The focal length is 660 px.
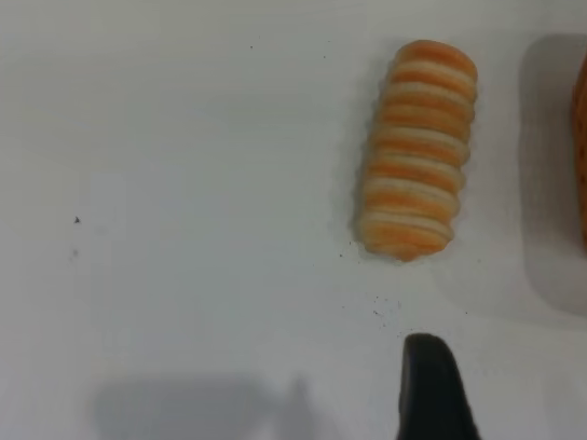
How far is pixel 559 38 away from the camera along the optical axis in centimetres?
48.7

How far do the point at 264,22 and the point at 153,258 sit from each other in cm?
18.2

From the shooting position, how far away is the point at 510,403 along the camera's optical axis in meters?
0.413

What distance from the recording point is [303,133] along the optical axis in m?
0.445

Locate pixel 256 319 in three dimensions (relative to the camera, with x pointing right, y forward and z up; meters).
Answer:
(-0.023, 0.409, -0.062)

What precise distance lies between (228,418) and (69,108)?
0.220 m

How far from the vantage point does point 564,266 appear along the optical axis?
0.441m

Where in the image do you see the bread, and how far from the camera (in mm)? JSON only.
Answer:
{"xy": [417, 164], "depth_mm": 403}

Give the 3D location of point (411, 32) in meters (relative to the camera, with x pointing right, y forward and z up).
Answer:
(0.084, 0.474, 0.134)

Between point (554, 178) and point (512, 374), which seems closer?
point (512, 374)

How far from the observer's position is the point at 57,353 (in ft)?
1.284

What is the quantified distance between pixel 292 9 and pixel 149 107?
12.3 centimetres

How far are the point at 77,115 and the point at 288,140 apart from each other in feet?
0.448

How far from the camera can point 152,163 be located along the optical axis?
0.428 meters

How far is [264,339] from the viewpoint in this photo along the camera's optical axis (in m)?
0.407

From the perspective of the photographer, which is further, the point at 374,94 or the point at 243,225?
the point at 374,94

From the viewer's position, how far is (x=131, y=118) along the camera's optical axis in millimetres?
434
